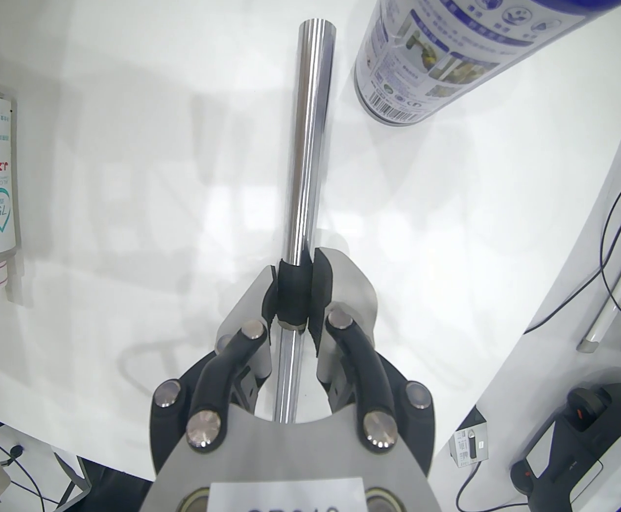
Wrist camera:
Question: Range to point 145,205? Reply in plain English.
Answer: Point 145,205 appears at a camera distance of 13 centimetres.

Question: Between point 359,137 and point 376,334, which is nearer the lens? Reply in plain English.
Answer: Of the two, point 376,334 and point 359,137, the one nearest the camera is point 359,137.

Question: What is the depth value of point 543,378? Reply in plain English.
Answer: Point 543,378 lies at roughly 88 centimetres from the camera.

Question: I'd like to know the distance between point 339,284 and point 543,378. Reply in plain English.
Answer: The real-world distance between point 339,284 and point 543,378 is approximately 128 centimetres.

Question: What's the front-to-back distance from point 331,383 to point 498,502, relative to the camera? Reply in plain English.
Answer: The distance from the camera to point 498,502 exceeds that to point 331,383 by 94 centimetres.

